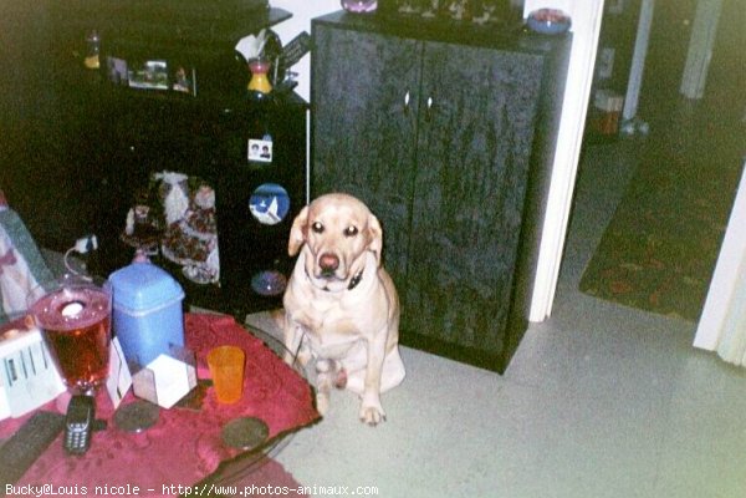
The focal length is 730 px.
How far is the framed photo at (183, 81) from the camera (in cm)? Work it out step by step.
Edge pixels: (183, 66), (183, 93)
Real span ≈ 11.3 cm
Span in the image = 93 − 66 = 27 px
Distance = focal length × real span ÷ span in the image = 730 × 11.3 ÷ 27 = 305.5 cm
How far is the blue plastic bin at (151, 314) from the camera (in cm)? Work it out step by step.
Edge pixels: (141, 259), (141, 368)
Real span ≈ 27.7 cm
Span in the image = 368 − 259 = 109 px
Distance = focal length × real span ÷ span in the image = 730 × 27.7 ÷ 109 = 185.5 cm
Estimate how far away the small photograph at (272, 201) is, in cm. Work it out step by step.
Edge pixels: (269, 183), (269, 225)
Real span ≈ 19.4 cm
Span in the image = 225 − 183 = 42 px
Distance = focal length × real span ÷ span in the image = 730 × 19.4 ÷ 42 = 337.2 cm
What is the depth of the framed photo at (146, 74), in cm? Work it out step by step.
Edge pixels: (128, 75), (168, 75)
Real span ≈ 17.4 cm
Span in the image = 168 − 128 = 40 px
Distance = focal length × real span ÷ span in the image = 730 × 17.4 ÷ 40 = 317.5 cm
